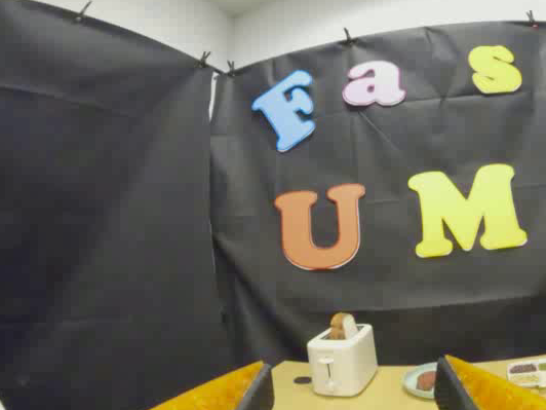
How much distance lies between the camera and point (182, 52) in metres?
1.315

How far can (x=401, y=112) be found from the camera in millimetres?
1052

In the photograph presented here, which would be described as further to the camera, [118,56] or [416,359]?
[118,56]

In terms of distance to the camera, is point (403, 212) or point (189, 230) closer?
point (403, 212)

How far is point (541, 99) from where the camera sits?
0.793 metres

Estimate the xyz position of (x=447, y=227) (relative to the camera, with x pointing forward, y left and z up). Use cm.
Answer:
(89.4, -52.2, -7.4)

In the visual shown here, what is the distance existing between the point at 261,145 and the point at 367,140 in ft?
1.372

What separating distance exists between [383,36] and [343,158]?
66.4 cm

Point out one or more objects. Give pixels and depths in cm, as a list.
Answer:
- toaster (342,358): 66.2 cm

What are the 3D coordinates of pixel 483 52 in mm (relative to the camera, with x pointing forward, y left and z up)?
(932, -740, 692)

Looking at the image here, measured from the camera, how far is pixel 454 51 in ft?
3.265

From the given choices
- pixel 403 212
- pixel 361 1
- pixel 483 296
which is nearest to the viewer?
pixel 483 296

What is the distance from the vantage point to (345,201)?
106.6 centimetres

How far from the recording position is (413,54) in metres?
1.082

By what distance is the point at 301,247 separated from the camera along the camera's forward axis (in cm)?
108.5

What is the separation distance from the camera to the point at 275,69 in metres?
1.369

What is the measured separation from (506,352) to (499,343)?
1.84 inches

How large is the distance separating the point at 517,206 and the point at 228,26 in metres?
2.045
